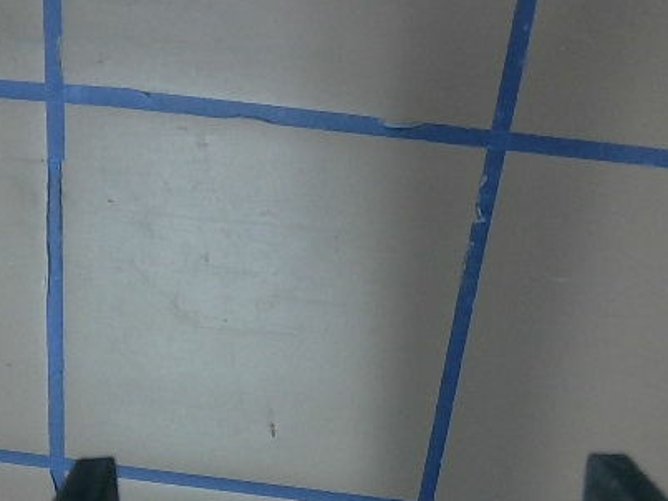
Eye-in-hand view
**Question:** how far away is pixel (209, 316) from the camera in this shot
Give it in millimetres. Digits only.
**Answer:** 451

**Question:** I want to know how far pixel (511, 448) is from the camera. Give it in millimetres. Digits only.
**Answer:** 474

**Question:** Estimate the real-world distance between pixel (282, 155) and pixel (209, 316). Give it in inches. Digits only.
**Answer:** 4.1

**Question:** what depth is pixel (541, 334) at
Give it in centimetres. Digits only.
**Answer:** 45.0

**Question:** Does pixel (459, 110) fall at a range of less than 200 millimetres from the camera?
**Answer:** No.

